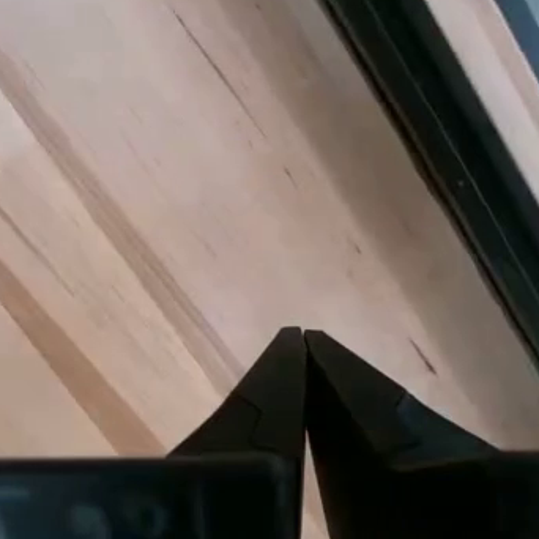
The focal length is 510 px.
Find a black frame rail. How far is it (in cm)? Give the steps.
Location: (487, 213)
Edge pixels: (462, 231), (528, 192)
Apparent span = sqrt((528 - 462)^2 + (231 - 192)^2) = 77 px
Actual span ≈ 2.2 cm
Depth = focal length * actual span / apparent span = 510 * 2.2 / 77 = 14.6 cm
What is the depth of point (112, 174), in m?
0.166
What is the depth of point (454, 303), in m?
0.173
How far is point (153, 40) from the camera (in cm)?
15.8
